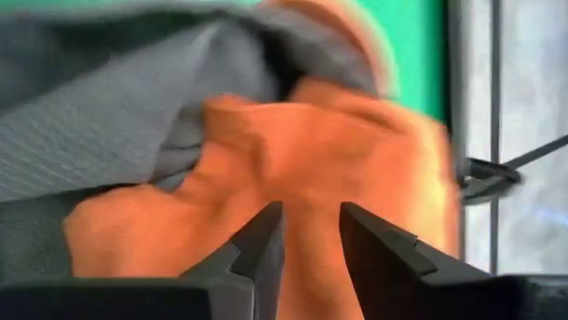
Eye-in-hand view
From the viewpoint of this photo, the spot at (459, 12) is 30.8 cm away.
The spot at (431, 83) lies at a distance from the spot at (250, 254) of about 32.7 cm.
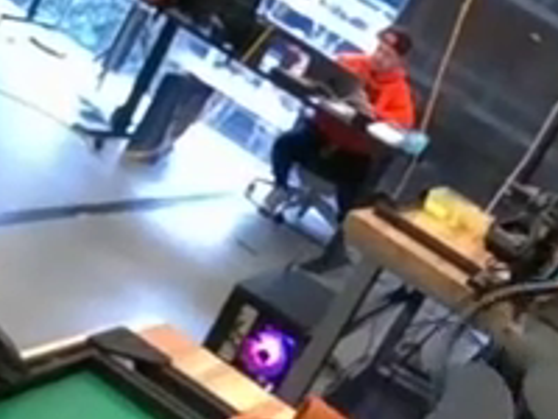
From the viewpoint of this photo, the spot at (391, 375) is 357.2 cm away.
The spot at (266, 305) lies at a distance from the spot at (369, 87) of about 222.9 cm.
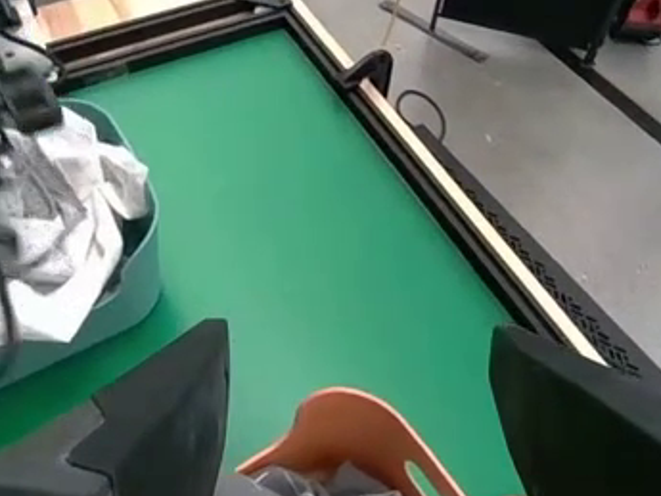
From the viewpoint of this photo, the spot at (156, 406) is 7.1 cm away.
The spot at (278, 23) lies at a distance from the spot at (156, 406) of about 79.4 cm.
